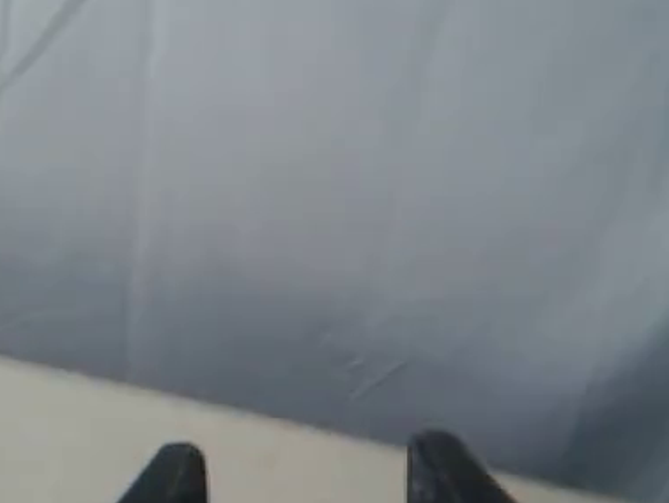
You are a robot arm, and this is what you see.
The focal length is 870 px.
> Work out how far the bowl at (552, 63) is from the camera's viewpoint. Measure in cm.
I'd need a view that shows the bowl, and this one doesn't.
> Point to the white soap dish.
I'd need a view that shows the white soap dish, and this one doesn't.
